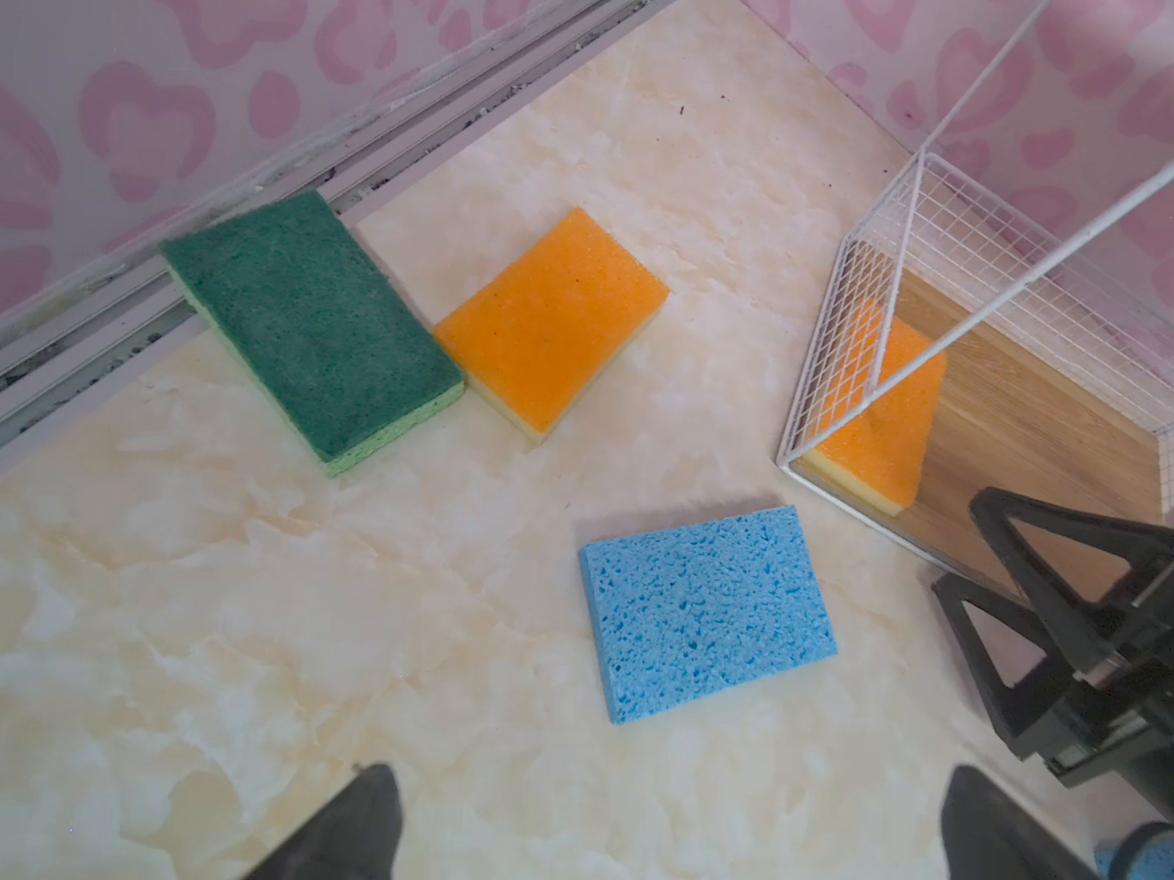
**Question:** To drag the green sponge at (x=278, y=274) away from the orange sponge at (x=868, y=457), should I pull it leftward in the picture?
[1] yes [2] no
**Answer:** 1

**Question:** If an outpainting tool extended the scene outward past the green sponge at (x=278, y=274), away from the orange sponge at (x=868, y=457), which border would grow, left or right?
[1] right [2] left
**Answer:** 2

